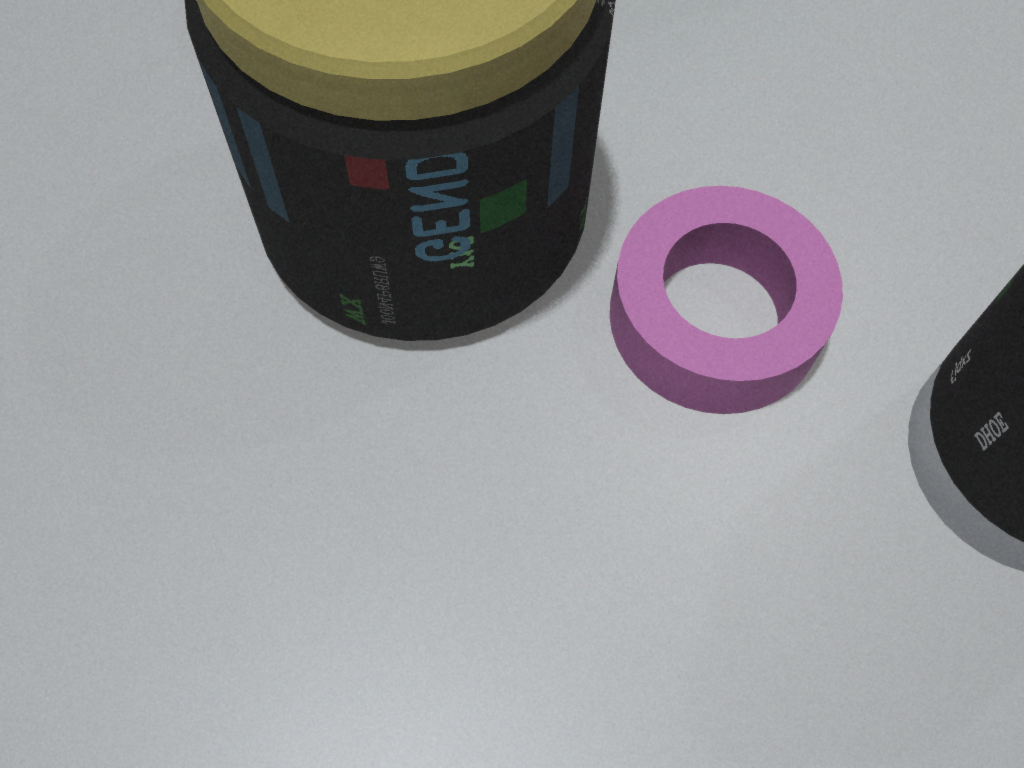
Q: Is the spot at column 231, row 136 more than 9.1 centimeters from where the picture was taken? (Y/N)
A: Y
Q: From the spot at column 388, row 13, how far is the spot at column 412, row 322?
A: 8.5 centimeters
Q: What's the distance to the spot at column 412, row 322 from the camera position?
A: 25.9 centimeters
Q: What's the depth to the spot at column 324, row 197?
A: 21.7 centimeters
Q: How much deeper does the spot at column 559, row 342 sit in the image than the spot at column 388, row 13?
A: 8.4 centimeters
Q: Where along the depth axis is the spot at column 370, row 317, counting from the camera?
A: 25.9 centimeters
